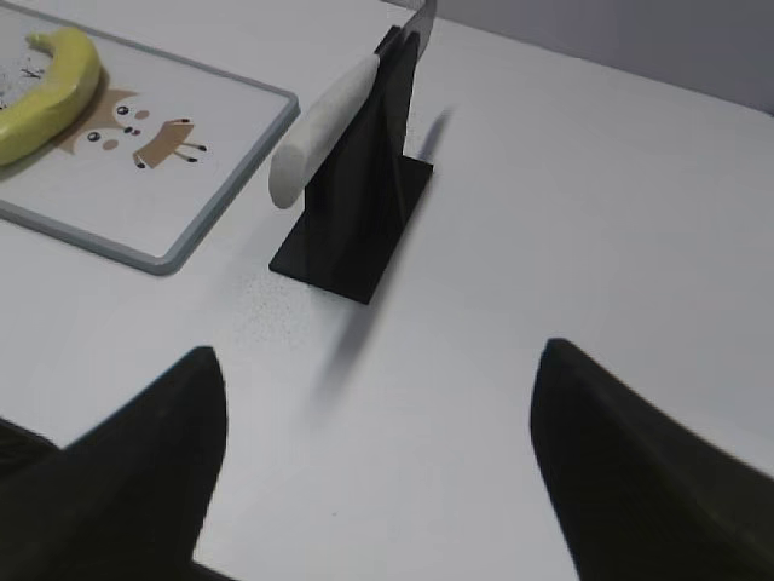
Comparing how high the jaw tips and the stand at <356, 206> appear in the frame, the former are lower.
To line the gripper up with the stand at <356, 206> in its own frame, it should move 1.4 cm left and 5.4 cm down.
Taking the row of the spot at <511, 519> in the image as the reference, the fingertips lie above it.
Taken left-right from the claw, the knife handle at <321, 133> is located 2.8 cm left.
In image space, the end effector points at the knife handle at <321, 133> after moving up.
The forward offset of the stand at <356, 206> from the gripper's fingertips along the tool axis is 28.3 cm.
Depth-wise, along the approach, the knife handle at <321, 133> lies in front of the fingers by 20.4 cm.
